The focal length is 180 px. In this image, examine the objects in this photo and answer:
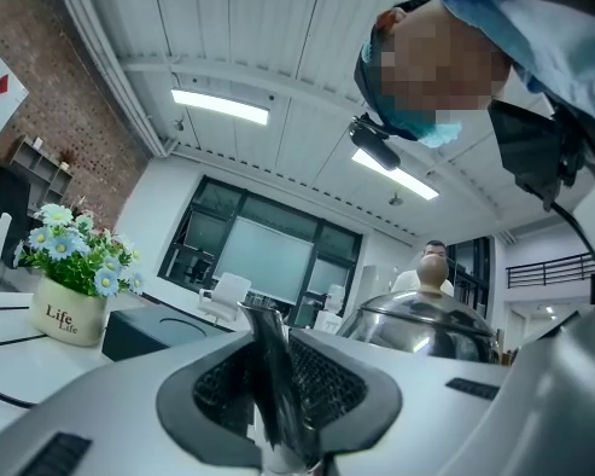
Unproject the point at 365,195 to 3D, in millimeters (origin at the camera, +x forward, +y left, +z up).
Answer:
(3057, -1164, 730)

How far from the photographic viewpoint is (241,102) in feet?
5.02

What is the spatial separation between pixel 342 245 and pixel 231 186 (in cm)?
257.5

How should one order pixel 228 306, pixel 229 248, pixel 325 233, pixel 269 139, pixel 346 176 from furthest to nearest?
pixel 325 233 → pixel 229 248 → pixel 346 176 → pixel 269 139 → pixel 228 306

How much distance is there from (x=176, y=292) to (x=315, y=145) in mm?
3162

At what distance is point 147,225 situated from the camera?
2627 mm

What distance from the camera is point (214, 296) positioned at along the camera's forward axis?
7.012 ft

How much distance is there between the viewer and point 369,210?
136.97 inches

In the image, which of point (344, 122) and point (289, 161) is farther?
point (289, 161)

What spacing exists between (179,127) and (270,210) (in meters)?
2.14

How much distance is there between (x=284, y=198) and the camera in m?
3.49

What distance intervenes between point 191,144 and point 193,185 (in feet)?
2.67

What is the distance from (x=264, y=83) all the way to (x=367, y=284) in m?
3.10

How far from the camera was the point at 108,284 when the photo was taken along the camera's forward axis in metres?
0.15

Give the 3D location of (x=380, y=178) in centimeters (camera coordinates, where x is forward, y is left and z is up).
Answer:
(254.1, -122.6, 86.7)

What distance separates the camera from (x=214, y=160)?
3053mm

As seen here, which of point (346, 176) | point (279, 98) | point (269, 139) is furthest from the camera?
point (346, 176)

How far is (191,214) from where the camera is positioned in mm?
3135

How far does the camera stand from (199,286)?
289.4cm

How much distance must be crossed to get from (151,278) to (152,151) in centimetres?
240.8

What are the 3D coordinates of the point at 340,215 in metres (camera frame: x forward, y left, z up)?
(3.511, -0.839, 0.429)

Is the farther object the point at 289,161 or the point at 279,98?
the point at 289,161

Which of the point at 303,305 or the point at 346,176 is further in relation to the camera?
the point at 303,305
